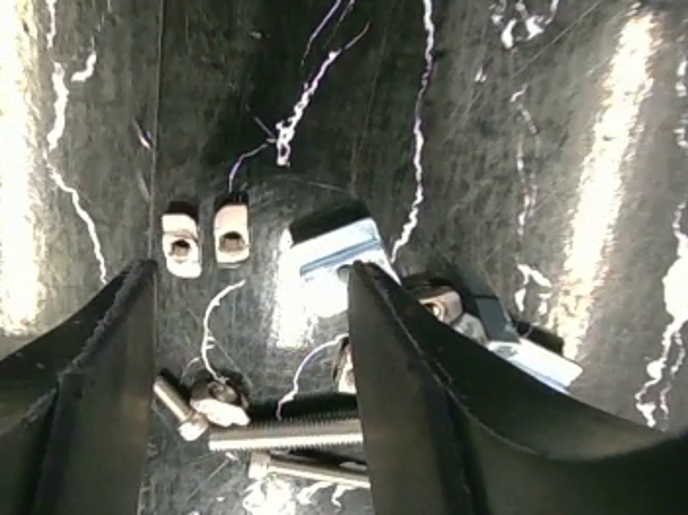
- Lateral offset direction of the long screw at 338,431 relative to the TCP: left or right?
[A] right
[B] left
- A
